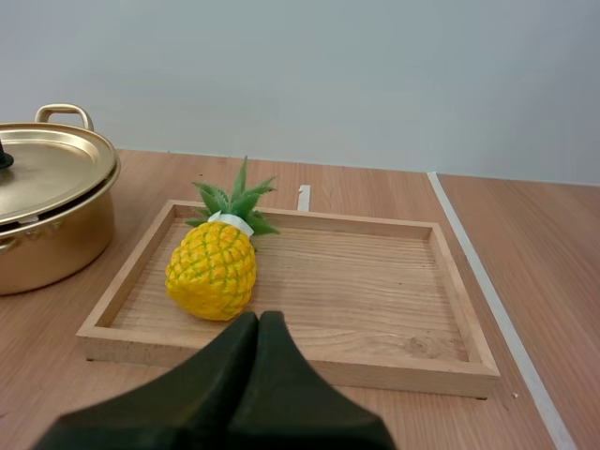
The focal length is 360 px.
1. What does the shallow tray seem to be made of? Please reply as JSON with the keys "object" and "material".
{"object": "tray", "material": "wood"}
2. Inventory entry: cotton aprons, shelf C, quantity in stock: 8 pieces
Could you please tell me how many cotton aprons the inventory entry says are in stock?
8 pieces
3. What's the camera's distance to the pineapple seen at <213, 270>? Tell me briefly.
From the viewpoint of this photo, the pineapple seen at <213, 270> is 22.4 centimetres away.
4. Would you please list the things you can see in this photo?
There is a toy-like pineapple, a shallow tray, a gold-coloured pot with a lid, a table with pale strips on it, a plain wall and a dark gripper.
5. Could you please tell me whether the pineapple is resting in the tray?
Yes, it is.
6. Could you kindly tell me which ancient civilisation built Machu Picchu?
The Inca civilisation
